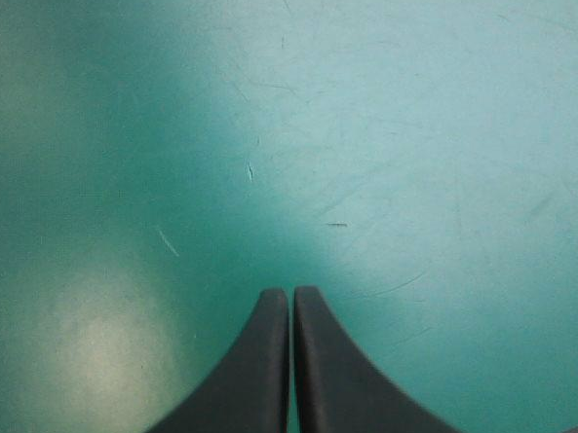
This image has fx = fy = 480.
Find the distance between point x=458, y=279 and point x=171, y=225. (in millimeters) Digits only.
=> 143
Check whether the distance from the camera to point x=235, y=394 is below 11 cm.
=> yes
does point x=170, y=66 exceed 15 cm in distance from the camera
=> yes
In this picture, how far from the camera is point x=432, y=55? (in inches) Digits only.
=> 9.5
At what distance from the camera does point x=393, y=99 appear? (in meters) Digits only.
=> 0.241
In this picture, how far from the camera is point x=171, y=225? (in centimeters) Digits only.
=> 24.0
